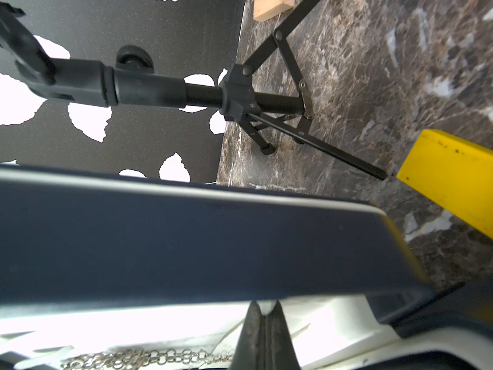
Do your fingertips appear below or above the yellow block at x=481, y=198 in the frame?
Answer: below
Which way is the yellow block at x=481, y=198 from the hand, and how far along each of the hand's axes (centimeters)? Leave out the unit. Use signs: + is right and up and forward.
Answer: (+9.8, +4.4, +2.0)
